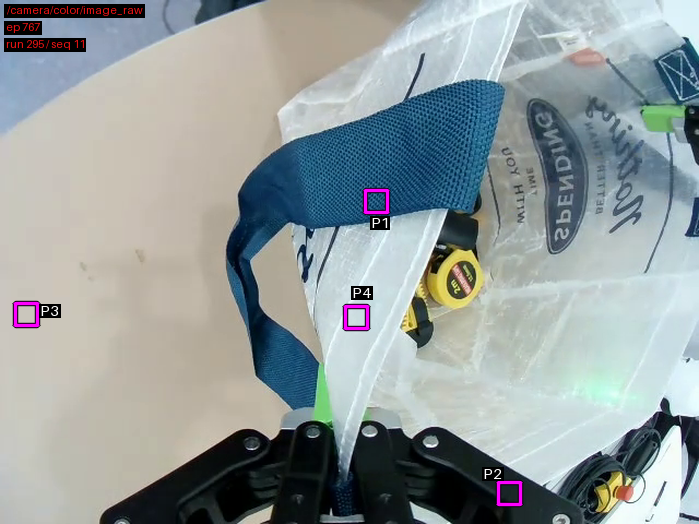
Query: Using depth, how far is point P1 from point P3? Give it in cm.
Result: 30.8
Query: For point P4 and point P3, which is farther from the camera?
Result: point P3
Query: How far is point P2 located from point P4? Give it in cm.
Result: 6.1
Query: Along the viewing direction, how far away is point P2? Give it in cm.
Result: 7.4
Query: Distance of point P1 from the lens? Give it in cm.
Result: 10.6
